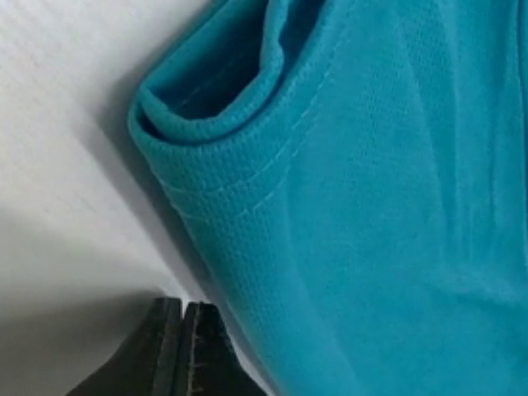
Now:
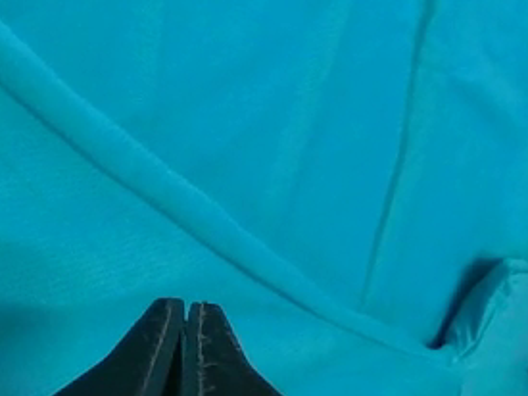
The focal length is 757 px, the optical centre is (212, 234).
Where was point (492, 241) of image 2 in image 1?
out of view
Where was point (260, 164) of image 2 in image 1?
out of view
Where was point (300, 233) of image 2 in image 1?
out of view
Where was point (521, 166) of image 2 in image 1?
out of view
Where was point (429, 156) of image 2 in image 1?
out of view
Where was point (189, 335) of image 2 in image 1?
on the gripper
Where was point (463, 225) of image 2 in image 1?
out of view
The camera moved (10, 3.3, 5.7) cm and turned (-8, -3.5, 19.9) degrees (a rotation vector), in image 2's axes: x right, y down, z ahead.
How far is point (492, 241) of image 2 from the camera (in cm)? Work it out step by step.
In image 1: out of view, so can't triangulate
Estimated depth ≈ 38.9 cm
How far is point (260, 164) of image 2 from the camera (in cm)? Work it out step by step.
In image 1: out of view, so can't triangulate
Estimated depth ≈ 23.1 cm
